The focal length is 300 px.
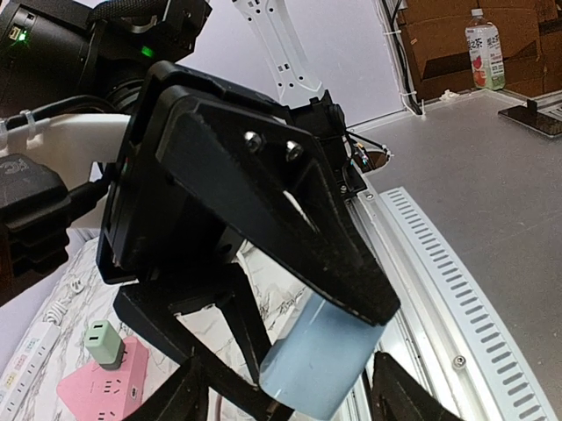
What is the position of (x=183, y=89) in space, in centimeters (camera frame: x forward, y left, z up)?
(7.6, 2.9, 3.6)

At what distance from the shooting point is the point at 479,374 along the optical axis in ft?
0.578

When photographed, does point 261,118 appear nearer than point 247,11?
Yes

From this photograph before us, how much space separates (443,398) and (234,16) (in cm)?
73.4

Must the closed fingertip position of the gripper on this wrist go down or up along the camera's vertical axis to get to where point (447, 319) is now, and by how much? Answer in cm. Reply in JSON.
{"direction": "down", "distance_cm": 3.9}

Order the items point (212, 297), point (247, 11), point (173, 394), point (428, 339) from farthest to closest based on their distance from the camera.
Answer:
1. point (247, 11)
2. point (428, 339)
3. point (212, 297)
4. point (173, 394)

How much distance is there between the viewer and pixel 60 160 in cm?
7.5

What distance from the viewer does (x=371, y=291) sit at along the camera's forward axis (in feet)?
0.244

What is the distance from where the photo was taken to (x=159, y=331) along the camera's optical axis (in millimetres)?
97

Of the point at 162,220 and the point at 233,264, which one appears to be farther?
the point at 233,264

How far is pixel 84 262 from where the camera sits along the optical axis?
2.160 ft

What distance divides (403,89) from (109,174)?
0.708 m

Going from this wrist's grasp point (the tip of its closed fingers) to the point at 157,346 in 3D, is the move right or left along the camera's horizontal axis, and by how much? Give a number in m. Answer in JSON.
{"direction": "left", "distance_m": 0.051}

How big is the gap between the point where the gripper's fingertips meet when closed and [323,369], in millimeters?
23

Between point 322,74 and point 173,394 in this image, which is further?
point 322,74

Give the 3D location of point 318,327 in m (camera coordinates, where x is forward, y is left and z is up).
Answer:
(0.079, -0.009, -0.031)

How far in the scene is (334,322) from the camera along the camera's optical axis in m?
0.079

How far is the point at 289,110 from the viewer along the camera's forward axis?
15.74 inches

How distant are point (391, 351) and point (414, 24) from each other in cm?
196.8

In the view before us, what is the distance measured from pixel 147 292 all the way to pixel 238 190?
6.4 centimetres

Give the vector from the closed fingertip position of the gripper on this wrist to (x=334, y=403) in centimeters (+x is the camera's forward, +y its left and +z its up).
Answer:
(-1.9, -1.3, -0.1)

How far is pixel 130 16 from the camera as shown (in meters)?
0.132

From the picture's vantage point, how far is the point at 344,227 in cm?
9.1

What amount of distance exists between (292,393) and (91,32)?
0.187 m

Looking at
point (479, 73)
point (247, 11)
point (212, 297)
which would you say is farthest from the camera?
point (479, 73)

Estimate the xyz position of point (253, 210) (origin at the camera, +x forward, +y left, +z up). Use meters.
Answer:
(0.072, 0.008, 0.002)

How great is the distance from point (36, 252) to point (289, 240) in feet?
0.224
